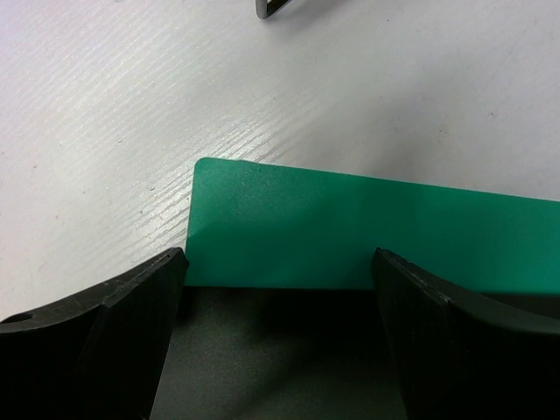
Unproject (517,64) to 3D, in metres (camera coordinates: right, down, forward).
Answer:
(0.096, -0.058, 0.136)

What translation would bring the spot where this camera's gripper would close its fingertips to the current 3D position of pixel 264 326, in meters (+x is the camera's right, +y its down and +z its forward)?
(-0.005, 0.030, 0.000)

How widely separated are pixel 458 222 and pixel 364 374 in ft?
0.249

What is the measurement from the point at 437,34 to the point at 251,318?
141mm

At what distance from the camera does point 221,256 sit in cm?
14.5

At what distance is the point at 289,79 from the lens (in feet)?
0.469

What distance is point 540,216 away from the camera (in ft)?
0.461

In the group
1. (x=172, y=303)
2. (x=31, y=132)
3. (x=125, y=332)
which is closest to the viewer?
(x=125, y=332)

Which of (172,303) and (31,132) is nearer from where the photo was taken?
(172,303)

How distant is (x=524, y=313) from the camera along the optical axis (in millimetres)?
78

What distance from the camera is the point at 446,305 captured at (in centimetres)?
8.3

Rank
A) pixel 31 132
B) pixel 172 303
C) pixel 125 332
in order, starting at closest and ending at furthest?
pixel 125 332, pixel 172 303, pixel 31 132

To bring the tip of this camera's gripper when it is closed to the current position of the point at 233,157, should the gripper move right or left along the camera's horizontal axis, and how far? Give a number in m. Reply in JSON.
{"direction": "left", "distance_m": 0.019}

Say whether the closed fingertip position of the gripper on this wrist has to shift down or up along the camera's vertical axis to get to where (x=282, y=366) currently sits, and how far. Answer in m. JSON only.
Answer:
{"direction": "down", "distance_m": 0.048}

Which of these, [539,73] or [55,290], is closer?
[539,73]

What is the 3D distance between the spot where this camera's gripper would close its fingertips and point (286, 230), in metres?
0.013

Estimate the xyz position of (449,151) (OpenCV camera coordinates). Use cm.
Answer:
(7.2, -2.4, 14.2)

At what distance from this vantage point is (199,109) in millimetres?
147

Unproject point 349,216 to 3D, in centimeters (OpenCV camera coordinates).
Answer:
(3.0, 0.3, 14.3)

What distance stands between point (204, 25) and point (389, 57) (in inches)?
3.06

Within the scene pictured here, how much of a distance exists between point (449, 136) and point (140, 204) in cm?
13.6

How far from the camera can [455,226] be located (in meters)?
0.142

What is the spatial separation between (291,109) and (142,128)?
0.066 m

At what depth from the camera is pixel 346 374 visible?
0.487ft

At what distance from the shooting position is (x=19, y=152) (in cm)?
15.5

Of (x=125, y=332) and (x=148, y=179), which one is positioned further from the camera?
(x=148, y=179)

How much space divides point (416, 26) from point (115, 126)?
133 mm
